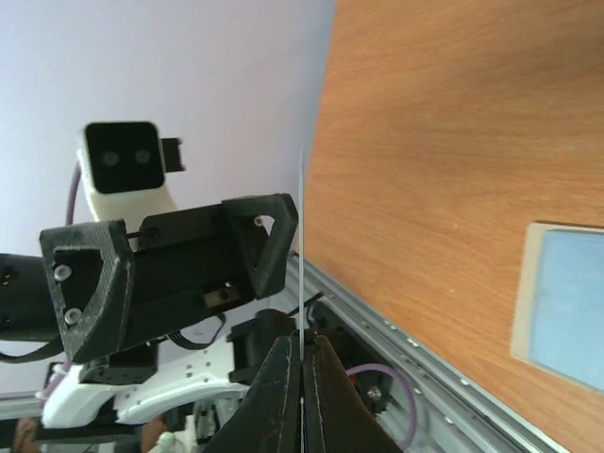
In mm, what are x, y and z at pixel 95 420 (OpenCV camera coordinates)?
(-255, 247, 461)

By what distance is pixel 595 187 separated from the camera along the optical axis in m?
0.244

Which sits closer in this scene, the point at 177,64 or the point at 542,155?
the point at 542,155

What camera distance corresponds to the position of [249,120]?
0.696 metres

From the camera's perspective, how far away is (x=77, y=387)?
36.8 cm

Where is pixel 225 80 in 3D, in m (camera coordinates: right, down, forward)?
(-0.134, -0.257, 0.666)

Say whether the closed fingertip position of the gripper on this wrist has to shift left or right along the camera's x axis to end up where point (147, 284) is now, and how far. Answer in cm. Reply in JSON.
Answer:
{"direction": "left", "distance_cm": 7.9}

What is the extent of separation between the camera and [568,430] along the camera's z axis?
0.807 feet

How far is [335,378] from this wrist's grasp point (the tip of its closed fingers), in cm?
2.7

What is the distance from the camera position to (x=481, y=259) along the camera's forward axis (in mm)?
321

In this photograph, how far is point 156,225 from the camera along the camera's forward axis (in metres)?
0.202

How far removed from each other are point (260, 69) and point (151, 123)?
512mm

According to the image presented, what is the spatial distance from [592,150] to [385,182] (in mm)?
230

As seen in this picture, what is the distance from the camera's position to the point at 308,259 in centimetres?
64.5

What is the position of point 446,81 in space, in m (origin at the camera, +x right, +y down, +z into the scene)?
(0.151, -0.146, 0.378)

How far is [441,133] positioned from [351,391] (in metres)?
0.364

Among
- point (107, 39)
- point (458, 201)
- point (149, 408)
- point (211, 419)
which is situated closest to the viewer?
point (458, 201)

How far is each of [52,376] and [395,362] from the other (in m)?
0.417

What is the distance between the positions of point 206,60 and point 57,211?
36.1 cm

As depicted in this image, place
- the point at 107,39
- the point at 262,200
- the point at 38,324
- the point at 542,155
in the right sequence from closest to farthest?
the point at 262,200
the point at 38,324
the point at 542,155
the point at 107,39

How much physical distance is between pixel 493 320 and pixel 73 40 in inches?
26.91

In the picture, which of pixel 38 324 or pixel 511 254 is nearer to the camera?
pixel 38 324

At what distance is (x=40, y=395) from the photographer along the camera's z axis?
454mm

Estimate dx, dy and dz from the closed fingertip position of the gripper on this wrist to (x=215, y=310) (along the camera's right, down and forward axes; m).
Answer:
(-0.048, 0.015, 0.114)

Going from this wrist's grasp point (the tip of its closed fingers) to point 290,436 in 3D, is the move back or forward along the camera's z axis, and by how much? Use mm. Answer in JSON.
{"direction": "back", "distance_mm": 41}

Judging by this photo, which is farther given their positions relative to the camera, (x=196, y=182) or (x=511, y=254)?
(x=196, y=182)

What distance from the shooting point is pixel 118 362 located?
0.299 metres
